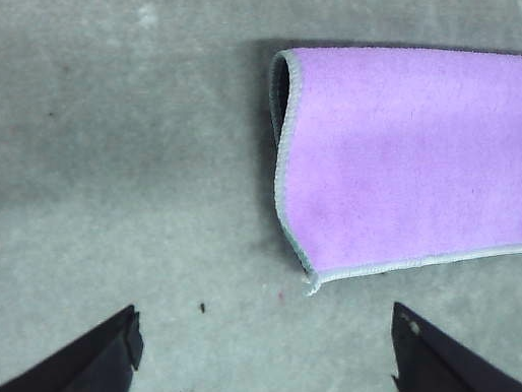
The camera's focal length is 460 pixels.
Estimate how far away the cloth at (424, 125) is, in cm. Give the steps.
True size ≈ 12.6 cm
Endpoints: (422, 47), (428, 265)
Size in the image = sqrt((428 - 422)^2 + (265 - 47)^2) = 218 px
Depth = focal length * true size / size in the image = 460 * 12.6 / 218 = 26.6 cm
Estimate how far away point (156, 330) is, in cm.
22.1
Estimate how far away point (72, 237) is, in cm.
20.2
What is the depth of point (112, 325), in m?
0.110
